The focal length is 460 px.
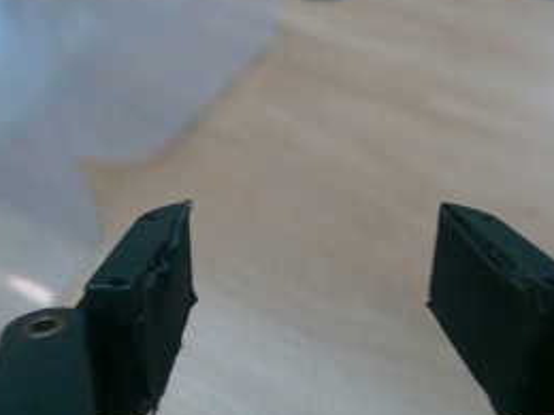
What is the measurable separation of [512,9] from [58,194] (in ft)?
1.16

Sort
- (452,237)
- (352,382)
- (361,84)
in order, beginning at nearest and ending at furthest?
1. (452,237)
2. (352,382)
3. (361,84)

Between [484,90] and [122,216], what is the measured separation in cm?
23.3

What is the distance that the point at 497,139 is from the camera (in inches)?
10.53

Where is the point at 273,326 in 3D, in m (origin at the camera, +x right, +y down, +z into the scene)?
(-0.001, 0.049, 0.190)

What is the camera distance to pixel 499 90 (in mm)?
295

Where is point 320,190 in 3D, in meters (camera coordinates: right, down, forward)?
(0.022, -0.009, 0.235)

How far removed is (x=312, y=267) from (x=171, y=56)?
17.2 centimetres

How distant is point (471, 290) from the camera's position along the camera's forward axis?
0.09 m

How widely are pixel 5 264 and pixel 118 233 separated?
0.05 m

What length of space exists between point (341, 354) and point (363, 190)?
0.286 feet

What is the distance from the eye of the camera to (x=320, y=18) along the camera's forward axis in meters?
0.33

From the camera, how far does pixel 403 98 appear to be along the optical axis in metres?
0.28

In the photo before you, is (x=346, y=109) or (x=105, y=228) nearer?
(x=105, y=228)

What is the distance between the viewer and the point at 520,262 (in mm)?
76

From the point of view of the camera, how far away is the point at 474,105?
0.28m

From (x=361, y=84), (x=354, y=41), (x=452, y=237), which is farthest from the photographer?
(x=354, y=41)

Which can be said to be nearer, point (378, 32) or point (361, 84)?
point (361, 84)

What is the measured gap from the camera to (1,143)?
23.8 cm

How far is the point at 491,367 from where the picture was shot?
80 millimetres

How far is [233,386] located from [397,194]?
0.407 ft

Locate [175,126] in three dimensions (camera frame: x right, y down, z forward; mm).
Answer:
(-56, -45, 255)

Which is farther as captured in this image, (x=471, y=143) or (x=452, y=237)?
(x=471, y=143)
